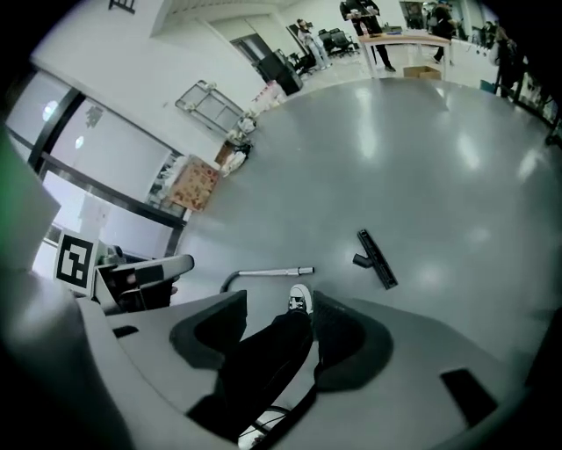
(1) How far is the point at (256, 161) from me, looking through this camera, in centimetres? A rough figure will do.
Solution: 129 centimetres
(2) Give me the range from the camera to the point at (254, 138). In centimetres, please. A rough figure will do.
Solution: 162 centimetres
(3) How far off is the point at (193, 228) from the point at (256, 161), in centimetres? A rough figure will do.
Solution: 121 centimetres
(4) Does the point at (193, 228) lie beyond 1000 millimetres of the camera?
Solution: Yes
